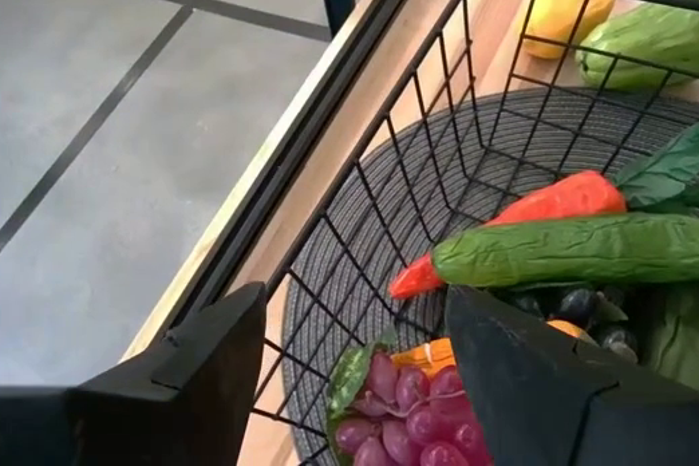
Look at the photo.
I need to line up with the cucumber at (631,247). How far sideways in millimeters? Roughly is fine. Right 138 mm.
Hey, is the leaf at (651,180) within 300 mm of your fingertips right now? Yep.
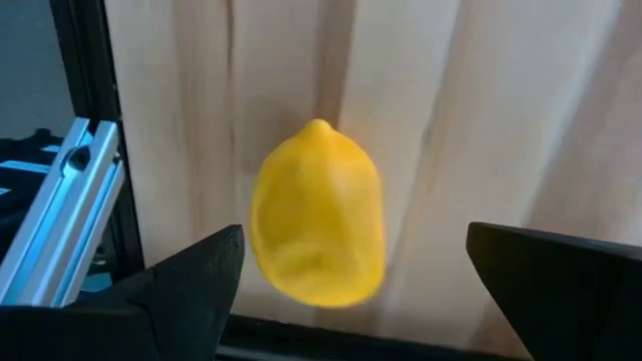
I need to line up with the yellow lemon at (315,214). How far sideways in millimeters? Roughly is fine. Left 14 mm.
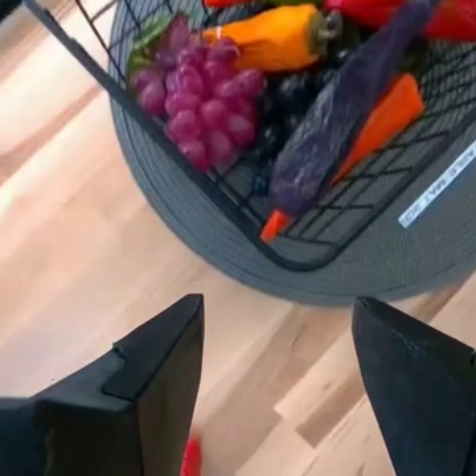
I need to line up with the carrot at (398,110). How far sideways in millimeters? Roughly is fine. Right 86 mm.
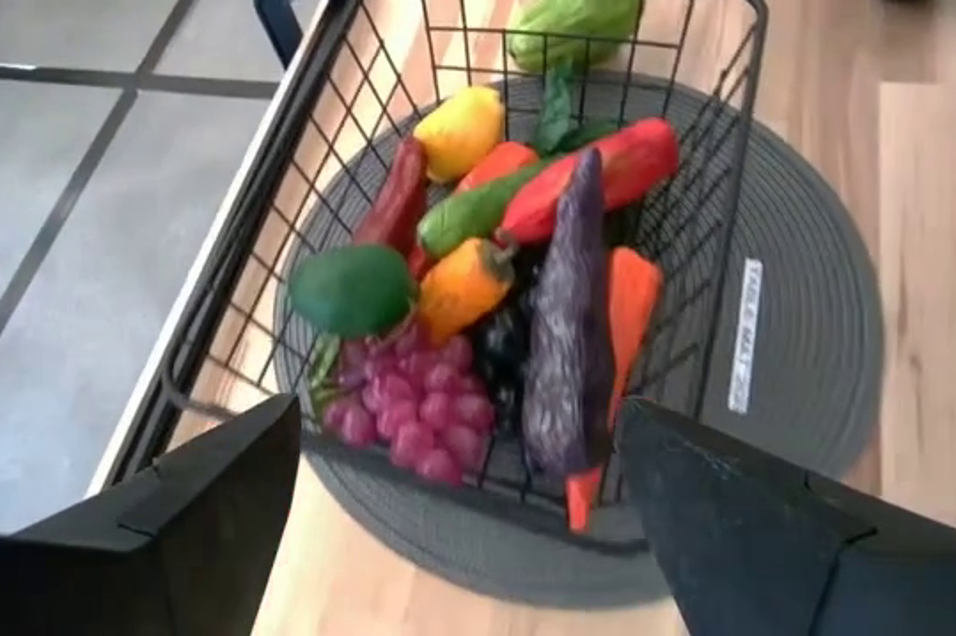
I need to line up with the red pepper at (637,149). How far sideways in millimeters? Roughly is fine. Right 113 mm.
